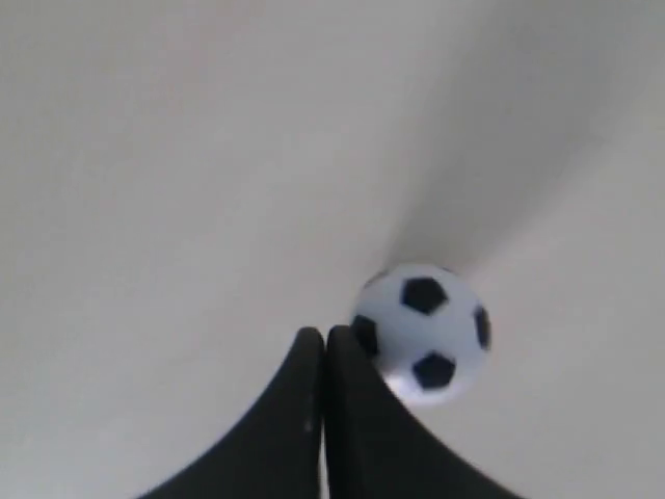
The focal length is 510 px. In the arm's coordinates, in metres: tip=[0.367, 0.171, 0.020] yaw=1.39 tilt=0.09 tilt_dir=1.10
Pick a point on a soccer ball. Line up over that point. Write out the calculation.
Soccer ball: pixel (419, 321)
Spot straight below the gripper: (319, 302)
Offset right in the image ≈ 0.021 m
Offset up in the image ≈ 0.011 m, ignoring height (the point only appears below the landing spot because of the viewpoint)
Image right, in the arm's axes = (cos(yaw), sin(yaw)) = (cos(1.39), sin(1.39)) = (0.180, 0.984)
Image up, in the arm's axes = (-sin(yaw), cos(yaw)) = (-0.984, 0.180)
Move = offset right × image right + offset up × image up = 0.021 × (0.180, 0.984) + 0.011 × (-0.984, 0.180) = (-0.007, 0.023) m
Target = tip + move = (0.367, 0.171) + (-0.007, 0.023) = (0.360, 0.194) m
Distance to move = √((-0.007)² + 0.023²) = 0.024 m
Already lined up (within 0.02 m)? 0.024 ≥ 0.02, so no
